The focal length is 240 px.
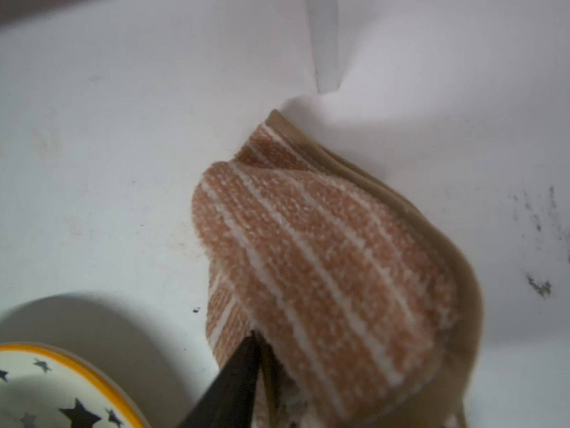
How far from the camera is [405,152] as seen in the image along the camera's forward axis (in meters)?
0.12

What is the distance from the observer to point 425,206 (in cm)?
12.0

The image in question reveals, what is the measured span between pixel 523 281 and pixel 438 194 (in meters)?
0.06

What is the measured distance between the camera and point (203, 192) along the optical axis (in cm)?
11.4

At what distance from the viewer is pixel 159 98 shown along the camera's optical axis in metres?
0.16

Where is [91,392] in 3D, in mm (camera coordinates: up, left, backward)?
(-85, 97, -132)

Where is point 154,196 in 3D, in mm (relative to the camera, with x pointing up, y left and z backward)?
(10, 78, -154)

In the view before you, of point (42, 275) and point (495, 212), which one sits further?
point (42, 275)

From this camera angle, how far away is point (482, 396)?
11.0 centimetres

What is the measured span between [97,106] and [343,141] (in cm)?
16.0

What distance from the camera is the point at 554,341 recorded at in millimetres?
105

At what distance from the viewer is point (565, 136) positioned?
0.354 ft

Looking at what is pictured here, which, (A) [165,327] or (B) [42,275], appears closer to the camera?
(A) [165,327]

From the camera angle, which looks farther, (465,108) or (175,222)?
(175,222)

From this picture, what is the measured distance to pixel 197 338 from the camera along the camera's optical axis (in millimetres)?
142

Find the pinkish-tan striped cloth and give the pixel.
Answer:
(324,251)

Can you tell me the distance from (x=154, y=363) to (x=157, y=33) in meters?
0.19
